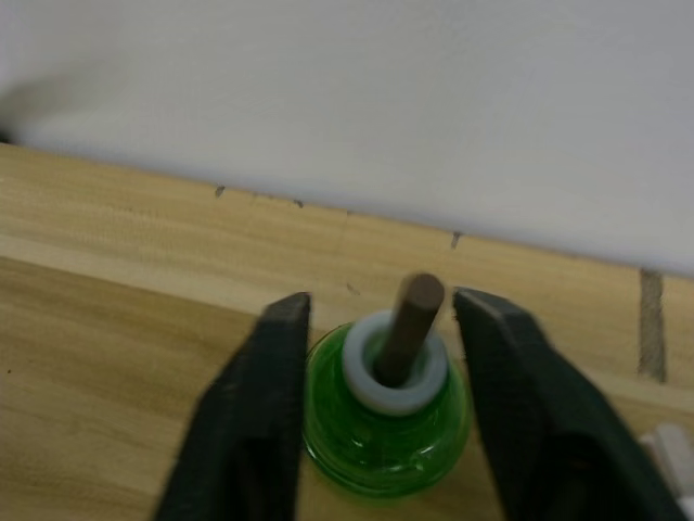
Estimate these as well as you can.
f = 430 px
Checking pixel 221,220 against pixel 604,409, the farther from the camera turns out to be pixel 221,220.
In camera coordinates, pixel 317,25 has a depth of 142 millimetres.
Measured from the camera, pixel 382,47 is 142 millimetres away.
